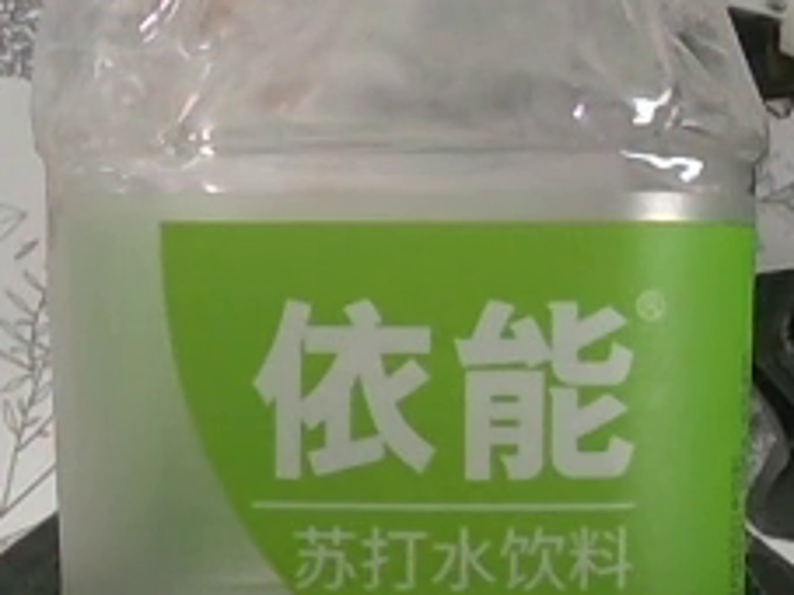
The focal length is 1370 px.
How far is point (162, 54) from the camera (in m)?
0.10
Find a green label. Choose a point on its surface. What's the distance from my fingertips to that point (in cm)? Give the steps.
Where the fingertips would meet: at (400, 515), depth ≈ 14.9 cm
Green label: at (473, 463), depth ≈ 9.3 cm
Forward = object depth - fingertip depth = 9.3 - 14.9 = -5.6 cm
Right of the fingertips ≈ 0.4 cm
Down from the fingertips ≈ -1.1 cm
Straight-line distance = √(forward² + right² + down²) = √((-5.6)² + 0.4² + (-1.1)²) = 5.7 cm
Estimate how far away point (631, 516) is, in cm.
9.5
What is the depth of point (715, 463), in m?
0.10
